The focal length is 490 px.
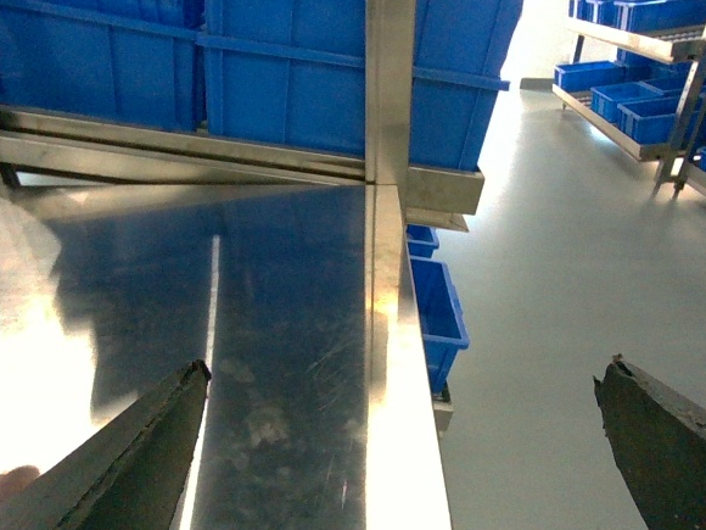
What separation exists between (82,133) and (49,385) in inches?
20.70

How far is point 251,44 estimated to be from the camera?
724 mm

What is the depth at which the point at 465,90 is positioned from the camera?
0.76 m

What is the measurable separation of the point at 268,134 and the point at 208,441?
22.74 inches

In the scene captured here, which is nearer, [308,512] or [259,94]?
[308,512]

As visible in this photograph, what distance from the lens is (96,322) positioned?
45.9 cm

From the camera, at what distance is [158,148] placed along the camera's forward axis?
2.559ft

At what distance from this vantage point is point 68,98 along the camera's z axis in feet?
2.74

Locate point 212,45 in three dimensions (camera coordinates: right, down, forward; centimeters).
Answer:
(-21.1, -32.9, 72.9)

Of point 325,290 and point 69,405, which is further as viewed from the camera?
point 325,290

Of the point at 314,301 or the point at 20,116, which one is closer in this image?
the point at 314,301

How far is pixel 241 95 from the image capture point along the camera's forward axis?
775mm

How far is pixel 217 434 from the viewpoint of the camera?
13.72 inches

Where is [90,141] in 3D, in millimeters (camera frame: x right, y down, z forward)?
(-420, -197, 778)

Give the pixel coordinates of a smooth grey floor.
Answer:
(542, 329)

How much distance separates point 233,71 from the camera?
755mm

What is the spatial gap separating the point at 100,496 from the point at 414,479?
11.04 inches

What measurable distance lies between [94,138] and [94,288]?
0.38m
